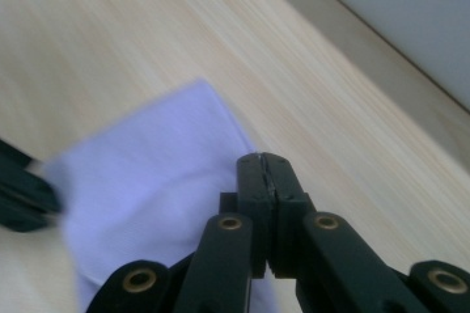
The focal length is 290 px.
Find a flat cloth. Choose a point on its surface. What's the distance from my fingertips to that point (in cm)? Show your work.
Where the fingertips would meet: pixel (256, 173), depth ≈ 11.2 cm
Flat cloth: pixel (153, 190), depth ≈ 13.7 cm
Forward = object depth − fingertip depth = 13.7 − 11.2 = 2.5 cm
Right of the fingertips ≈ -4.7 cm
Down from the fingertips ≈ 1.0 cm
Total distance = √(forward² + right² + down²) = √(2.5² + (-4.7)² + 1.0²) = 5.4 cm
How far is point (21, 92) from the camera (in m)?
0.15
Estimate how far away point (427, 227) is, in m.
0.14
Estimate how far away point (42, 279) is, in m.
0.12
